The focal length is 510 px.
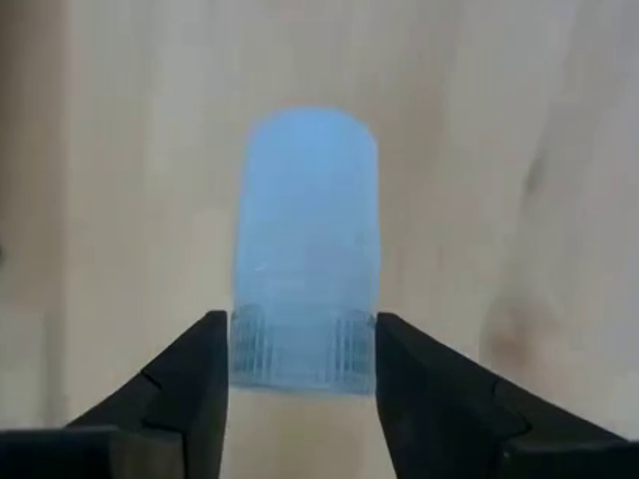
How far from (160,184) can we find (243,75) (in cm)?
7.1

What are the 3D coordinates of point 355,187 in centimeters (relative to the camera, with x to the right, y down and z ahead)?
(0.7, -1.1, 11.3)

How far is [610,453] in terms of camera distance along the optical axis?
1.75 inches

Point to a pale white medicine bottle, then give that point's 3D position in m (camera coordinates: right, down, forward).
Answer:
[305,238], at (-0.003, 0.000, 0.105)

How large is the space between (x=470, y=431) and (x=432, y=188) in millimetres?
199

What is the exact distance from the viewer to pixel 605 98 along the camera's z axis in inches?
9.50

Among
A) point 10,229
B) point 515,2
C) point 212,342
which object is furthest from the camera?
point 10,229

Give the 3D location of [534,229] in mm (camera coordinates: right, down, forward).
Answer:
(103, -5, 259)

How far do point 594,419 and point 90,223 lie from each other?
0.296 m

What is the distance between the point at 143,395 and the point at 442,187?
0.211 meters

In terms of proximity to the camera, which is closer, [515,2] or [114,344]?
[515,2]

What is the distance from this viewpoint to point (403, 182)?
0.256m

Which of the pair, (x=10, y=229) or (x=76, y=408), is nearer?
(x=10, y=229)

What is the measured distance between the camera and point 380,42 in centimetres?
23.8

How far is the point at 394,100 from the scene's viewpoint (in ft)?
0.804

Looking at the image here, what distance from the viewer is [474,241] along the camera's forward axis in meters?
0.262

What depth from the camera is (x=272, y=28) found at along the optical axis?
9.37 inches

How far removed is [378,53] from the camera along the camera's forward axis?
23.9 centimetres
